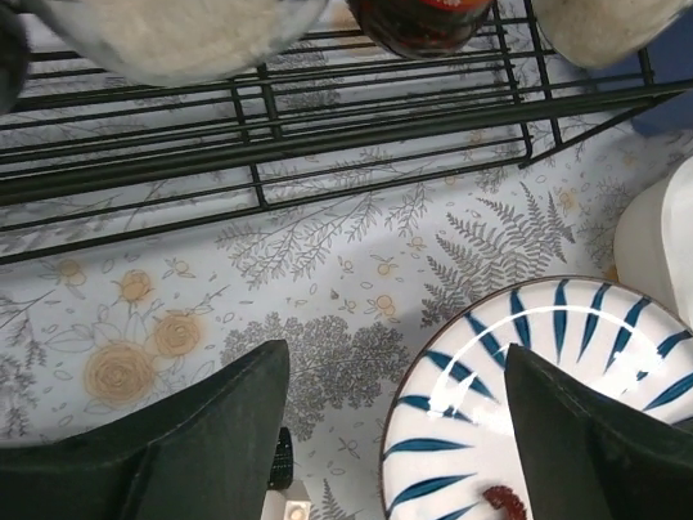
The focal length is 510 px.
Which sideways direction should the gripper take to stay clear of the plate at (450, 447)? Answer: Left
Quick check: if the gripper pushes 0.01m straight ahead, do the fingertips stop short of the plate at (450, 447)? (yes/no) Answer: Yes
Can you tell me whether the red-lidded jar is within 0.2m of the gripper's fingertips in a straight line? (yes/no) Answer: Yes
